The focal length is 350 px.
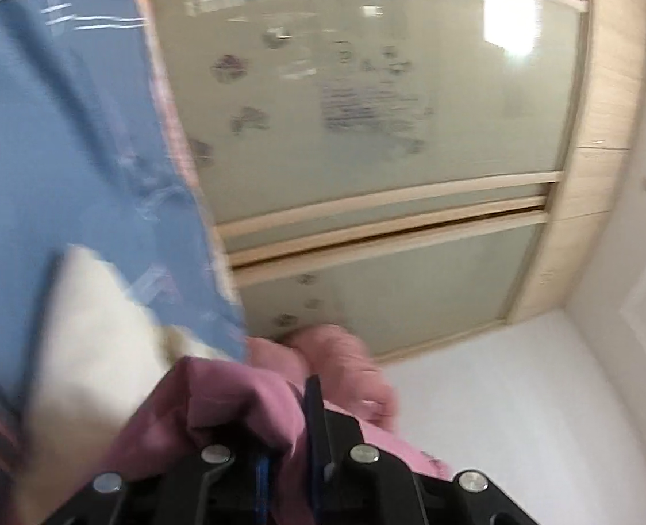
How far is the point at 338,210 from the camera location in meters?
1.21

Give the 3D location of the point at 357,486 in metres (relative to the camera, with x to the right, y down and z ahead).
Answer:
(0.008, 0.047, 0.064)

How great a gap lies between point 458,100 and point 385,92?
0.27m

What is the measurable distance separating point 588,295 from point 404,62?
1854 millimetres

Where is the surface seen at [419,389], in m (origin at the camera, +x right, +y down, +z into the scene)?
(0.513, 0.646, 1.709)

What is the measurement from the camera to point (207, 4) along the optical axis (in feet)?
2.16

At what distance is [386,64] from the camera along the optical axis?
0.89 meters

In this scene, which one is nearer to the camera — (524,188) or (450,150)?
(450,150)

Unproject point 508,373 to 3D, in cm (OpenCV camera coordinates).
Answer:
(107.0, 59.6, 174.4)

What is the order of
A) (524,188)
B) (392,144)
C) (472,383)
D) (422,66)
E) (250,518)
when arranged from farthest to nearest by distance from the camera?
(472,383) → (524,188) → (392,144) → (422,66) → (250,518)

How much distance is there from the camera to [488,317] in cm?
188.4

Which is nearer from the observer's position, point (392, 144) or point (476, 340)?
point (392, 144)

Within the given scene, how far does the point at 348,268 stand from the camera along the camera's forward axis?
137.2cm

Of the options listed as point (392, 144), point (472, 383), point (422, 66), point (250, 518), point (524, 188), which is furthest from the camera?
point (472, 383)

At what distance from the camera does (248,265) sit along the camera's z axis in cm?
126.0

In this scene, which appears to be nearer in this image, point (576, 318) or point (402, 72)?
point (402, 72)

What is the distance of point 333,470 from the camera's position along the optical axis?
2.65 inches

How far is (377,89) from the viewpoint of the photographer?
0.94 meters

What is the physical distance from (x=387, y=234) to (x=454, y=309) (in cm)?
69.2

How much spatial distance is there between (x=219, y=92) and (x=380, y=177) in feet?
1.94

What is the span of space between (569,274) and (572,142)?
3.077 feet

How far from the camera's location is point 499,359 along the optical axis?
5.902ft

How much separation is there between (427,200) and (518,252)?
67.2 centimetres
